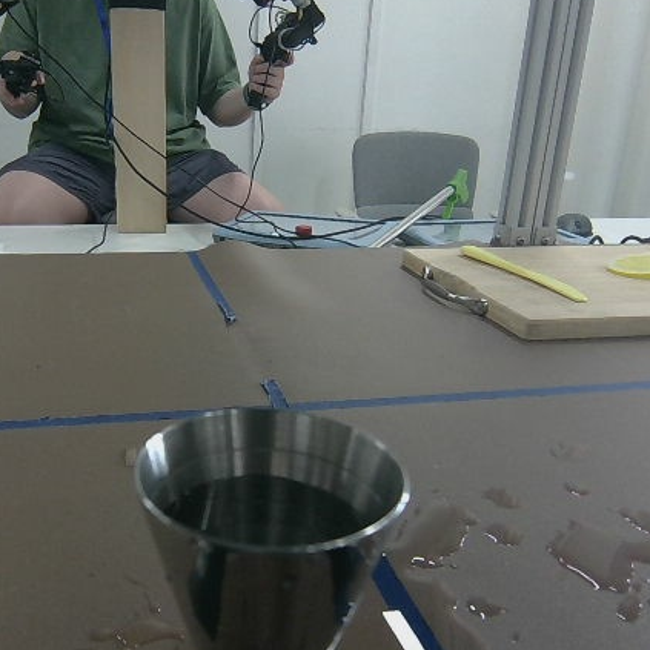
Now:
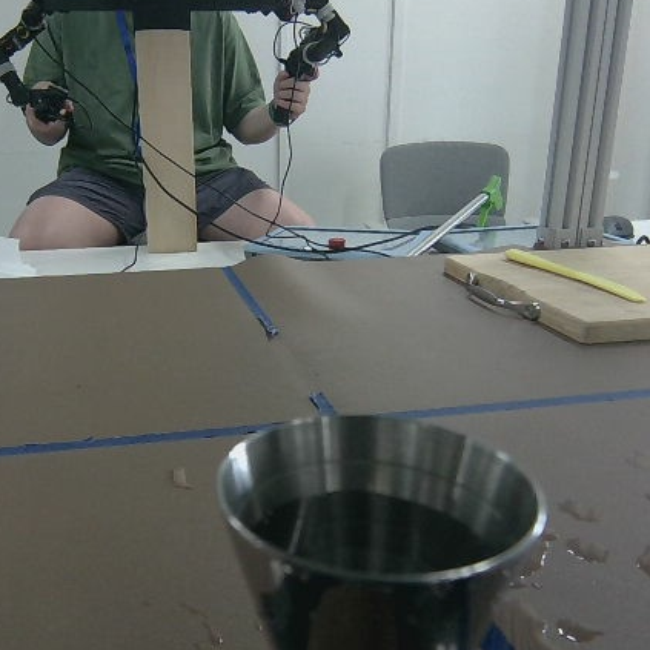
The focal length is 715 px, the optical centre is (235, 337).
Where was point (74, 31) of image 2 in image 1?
[50, 5]
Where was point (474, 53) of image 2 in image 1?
[449, 44]
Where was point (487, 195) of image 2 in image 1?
[453, 188]
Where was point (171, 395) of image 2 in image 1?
[128, 378]
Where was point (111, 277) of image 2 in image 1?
[76, 257]
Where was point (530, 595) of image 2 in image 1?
[448, 575]
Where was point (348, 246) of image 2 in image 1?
[314, 234]
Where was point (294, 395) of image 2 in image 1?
[246, 382]
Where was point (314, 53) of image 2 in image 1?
[289, 38]
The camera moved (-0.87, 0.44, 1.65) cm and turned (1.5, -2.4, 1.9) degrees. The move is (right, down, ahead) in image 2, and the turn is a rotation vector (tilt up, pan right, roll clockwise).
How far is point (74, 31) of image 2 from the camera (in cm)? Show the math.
Match in image 1: (50, 5)
Lens distortion: small
With the camera's turn undone = (50, 5) rotated by (-1.5, 2.4, -1.9) degrees = (73, 36)
Disparity in y = 36 - 31 = 5 px, too small to triangulate
Depth by eye ≈ 166.9 cm
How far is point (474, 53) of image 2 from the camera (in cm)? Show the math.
Match in image 1: (449, 44)
Lens distortion: small
With the camera's turn undone = (449, 44) rotated by (-1.5, 2.4, -1.9) degrees = (470, 55)
Disparity in x = 470 - 474 = -4 px, too small to triangulate
Depth by eye ≈ 267.9 cm
